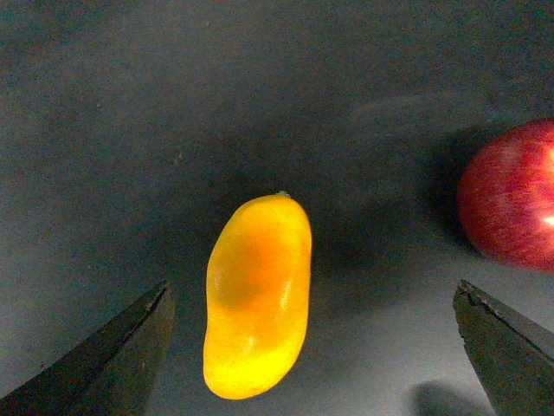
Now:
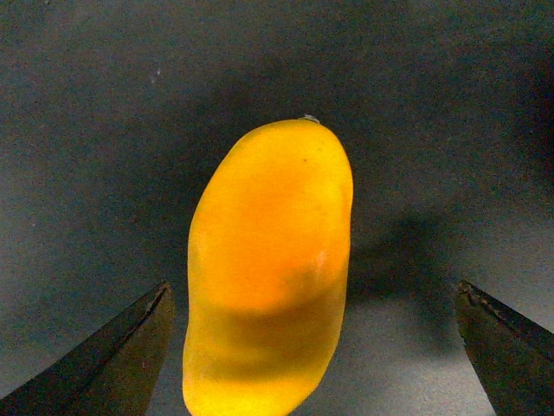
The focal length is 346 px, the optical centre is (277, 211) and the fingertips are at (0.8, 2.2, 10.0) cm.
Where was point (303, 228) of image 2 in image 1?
[278, 265]
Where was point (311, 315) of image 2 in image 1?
[284, 318]
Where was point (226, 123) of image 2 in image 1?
[227, 193]
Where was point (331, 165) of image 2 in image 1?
[295, 225]
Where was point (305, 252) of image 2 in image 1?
[280, 280]
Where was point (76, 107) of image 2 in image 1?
[120, 182]
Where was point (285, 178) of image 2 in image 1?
[265, 235]
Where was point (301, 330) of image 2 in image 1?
[279, 329]
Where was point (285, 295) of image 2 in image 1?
[268, 307]
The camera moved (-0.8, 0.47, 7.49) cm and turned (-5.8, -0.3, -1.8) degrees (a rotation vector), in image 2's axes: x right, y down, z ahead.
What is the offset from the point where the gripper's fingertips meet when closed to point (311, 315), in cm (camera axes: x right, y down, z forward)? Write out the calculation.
Same point in image 1: (284, 318)
Lens distortion: small
Corrected for the turn = (284, 318) rotated by (5.8, 0.3, 1.8) degrees = (283, 281)
Disparity in y = 281 - 315 = -34 px
Pixels from centre = 281 - 211 = 70 px
Depth = (focal length * move down - pixels from centre * move ahead) / disparity = (346 * 0.47 - 70 * 7.49) / (-34) = (162.62 - 524.3) / (-34) = -361.68 / (-34) = 10.6 cm
Right of the camera = (x - centre x) * depth / focal length = (311 - 277) * 10.6 / 346 = 1.0 cm
Down from the camera = (y - centre y) * depth / focal length = (315 - 211) * 10.6 / 346 = 3.2 cm
From the fingertips = (right, down, depth) - fingertips = (1.0, 3.2, 10.6) - (0.8, 2.2, 10.0) = (0.2, 1.0, 0.6) cm
Is that point where the fingertips would close? maybe
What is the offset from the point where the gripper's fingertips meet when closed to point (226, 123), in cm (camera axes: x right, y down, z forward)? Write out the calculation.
Same point in image 1: (227, 193)
Lens distortion: small
Corrected for the turn = (227, 193) rotated by (5.8, 0.3, 1.8) degrees = (229, 156)
Disparity in y = 156 - 123 = 33 px
Pixels from centre = 156 - 211 = -55 px
Depth = (focal length * move down - pixels from centre * move ahead) / disparity = (346 * 0.47 - (-55) * 7.49) / 33 = (162.62 - (-411.95)) / 33 = 574.57 / 33 = 17.4 cm
Right of the camera = (x - centre x) * depth / focal length = (226 - 277) * 17.4 / 346 = -2.6 cm
Down from the camera = (y - centre y) * depth / focal length = (123 - 211) * 17.4 / 346 = -4.4 cm
From the fingertips = (right, down, depth) - fingertips = (-2.6, -4.4, 17.4) - (0.8, 2.2, 10.0) = (-3.4, -6.6, 7.4) cm
Is that point where the fingertips would close? no
